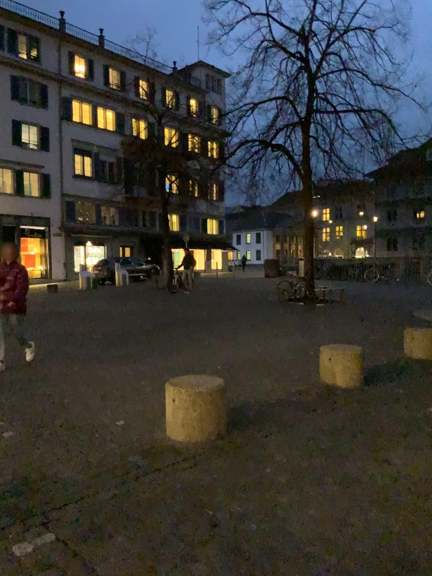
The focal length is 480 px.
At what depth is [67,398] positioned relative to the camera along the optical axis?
4652 millimetres

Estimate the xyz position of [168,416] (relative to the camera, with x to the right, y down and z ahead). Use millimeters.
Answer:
(-359, 1044, 3707)

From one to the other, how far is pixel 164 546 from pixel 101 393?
2.69 m

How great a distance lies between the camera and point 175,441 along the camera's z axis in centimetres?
362

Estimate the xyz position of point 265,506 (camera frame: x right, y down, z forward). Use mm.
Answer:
(284, 1263, 2686)

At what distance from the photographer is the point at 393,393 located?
491 cm

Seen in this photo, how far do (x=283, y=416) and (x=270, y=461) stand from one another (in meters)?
0.96

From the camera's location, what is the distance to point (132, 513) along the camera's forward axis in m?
2.59

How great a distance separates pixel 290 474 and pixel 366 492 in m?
0.48

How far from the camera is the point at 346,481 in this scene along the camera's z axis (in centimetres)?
300

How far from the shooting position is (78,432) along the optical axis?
12.4 feet

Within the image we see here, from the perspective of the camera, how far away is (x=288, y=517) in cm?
257

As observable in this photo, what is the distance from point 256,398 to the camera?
188 inches

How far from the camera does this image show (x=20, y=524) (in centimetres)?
247

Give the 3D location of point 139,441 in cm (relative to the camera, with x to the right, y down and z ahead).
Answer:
(-57, 121, 362)
